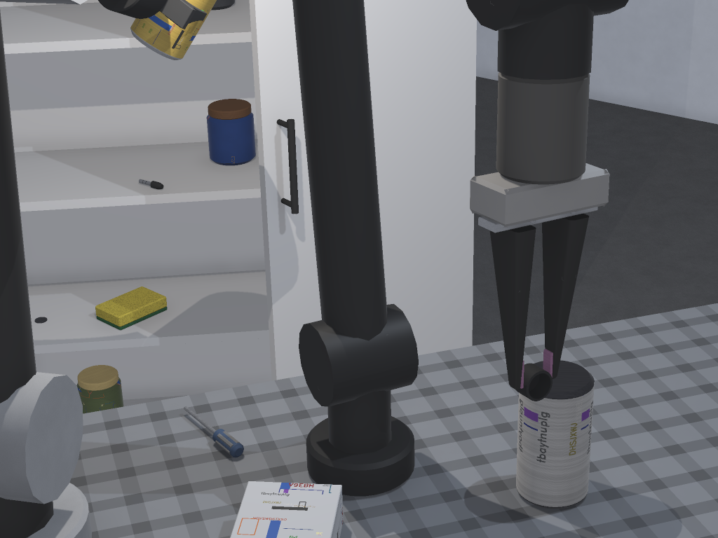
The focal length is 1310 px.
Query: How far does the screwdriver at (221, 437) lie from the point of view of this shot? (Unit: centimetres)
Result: 129 cm
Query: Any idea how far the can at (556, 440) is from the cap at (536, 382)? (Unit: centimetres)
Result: 24 cm
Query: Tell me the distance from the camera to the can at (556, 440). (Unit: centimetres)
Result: 115 cm
